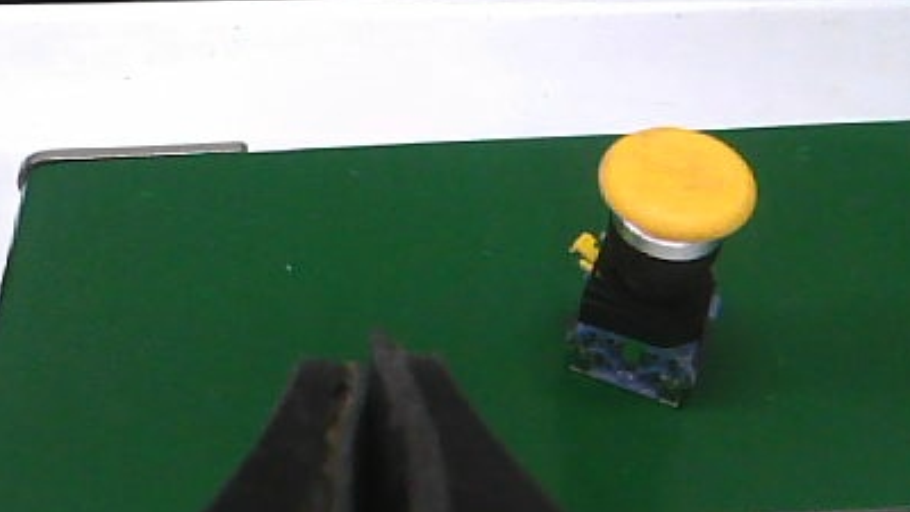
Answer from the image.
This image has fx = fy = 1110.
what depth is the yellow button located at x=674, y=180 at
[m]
0.287
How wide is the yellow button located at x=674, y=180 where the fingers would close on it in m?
0.038
